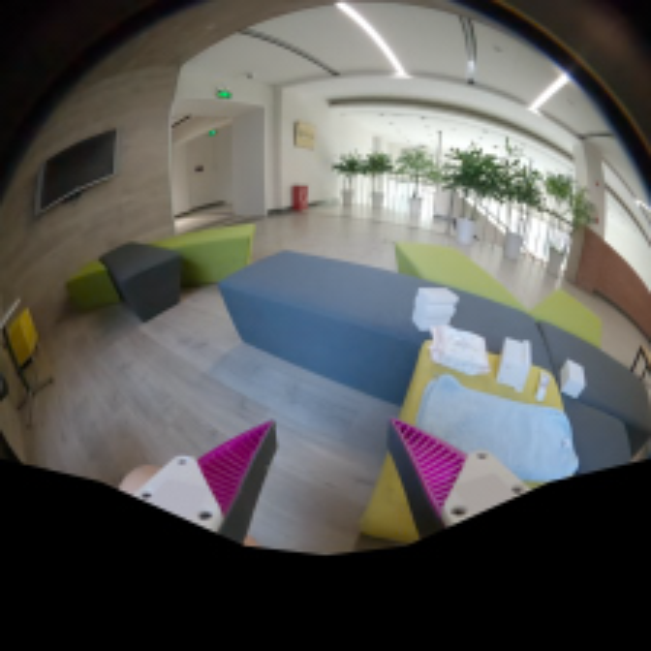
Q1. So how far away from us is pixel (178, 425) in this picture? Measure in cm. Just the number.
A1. 81.3

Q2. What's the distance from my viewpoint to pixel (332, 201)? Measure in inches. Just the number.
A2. 255.5

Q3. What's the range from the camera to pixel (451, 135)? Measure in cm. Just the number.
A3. 462.7

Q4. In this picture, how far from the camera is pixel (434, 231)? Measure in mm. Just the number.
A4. 4207

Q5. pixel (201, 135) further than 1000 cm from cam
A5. No

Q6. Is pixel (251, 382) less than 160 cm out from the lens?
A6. Yes

